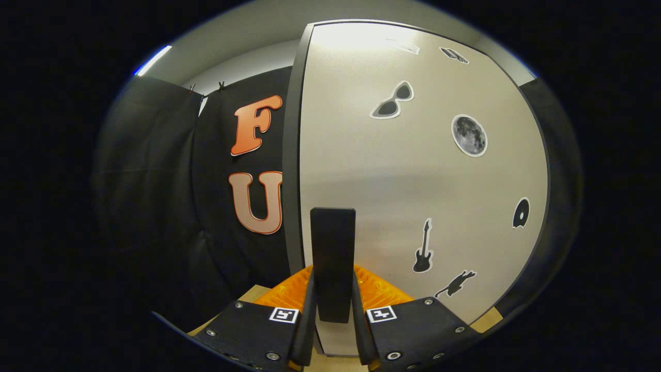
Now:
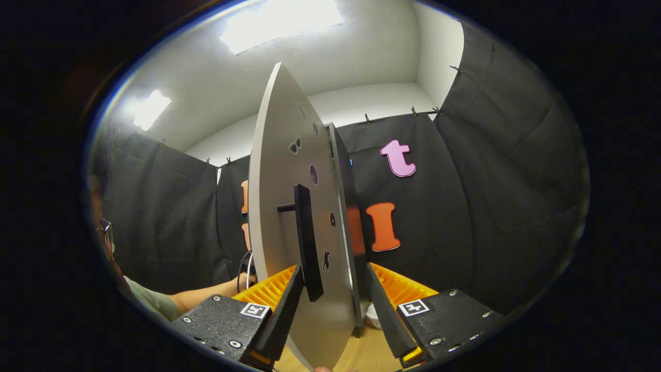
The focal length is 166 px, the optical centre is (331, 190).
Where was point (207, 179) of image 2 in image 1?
[185, 111]
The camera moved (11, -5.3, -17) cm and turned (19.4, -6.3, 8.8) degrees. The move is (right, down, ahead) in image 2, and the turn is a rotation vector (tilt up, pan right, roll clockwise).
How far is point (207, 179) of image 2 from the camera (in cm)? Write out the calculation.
In image 1: (185, 111)
Lens distortion: too large to triangulate
Depth by eye: about 73.8 cm
